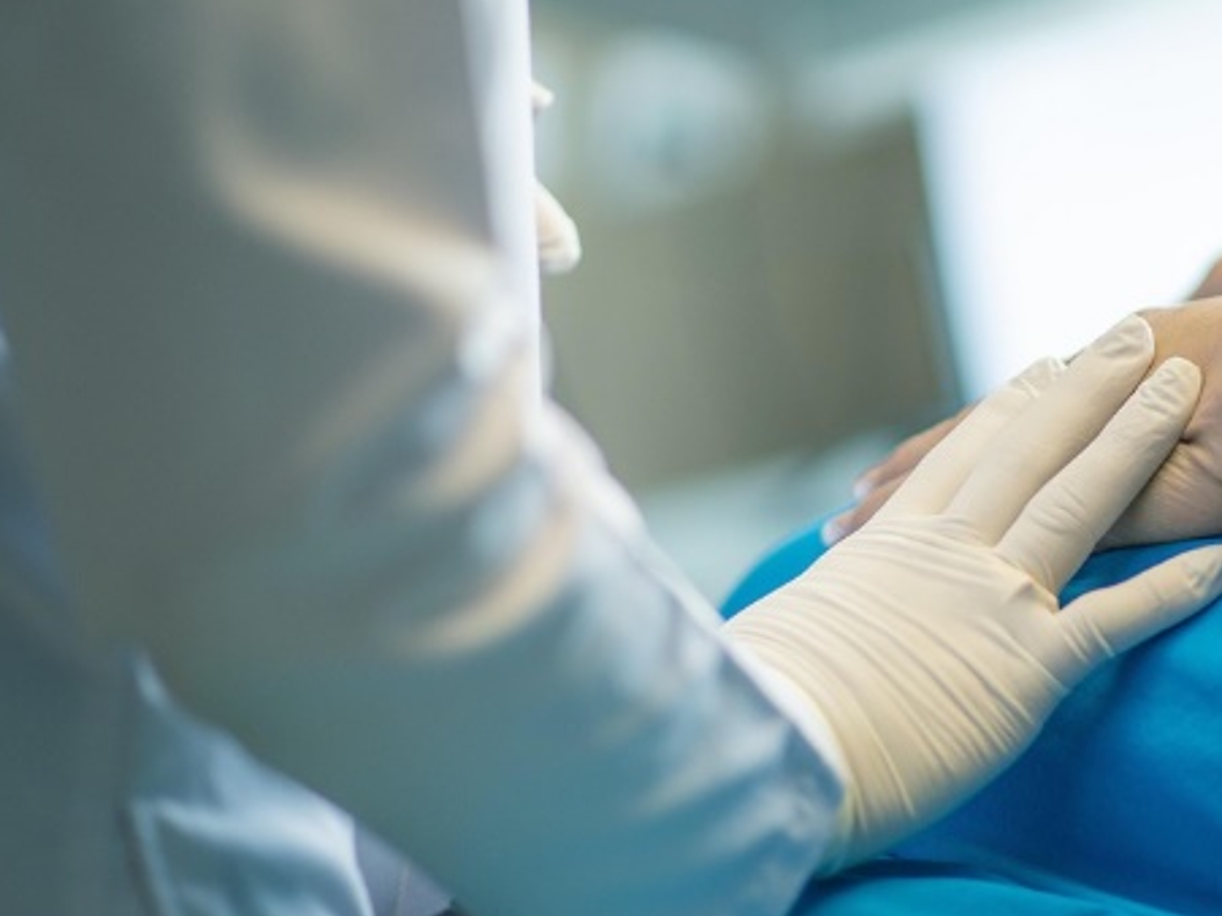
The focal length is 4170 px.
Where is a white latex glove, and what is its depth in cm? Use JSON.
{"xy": [982, 589], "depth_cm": 115.2}
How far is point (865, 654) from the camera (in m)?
1.147
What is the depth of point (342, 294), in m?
0.977
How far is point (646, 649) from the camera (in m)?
1.050
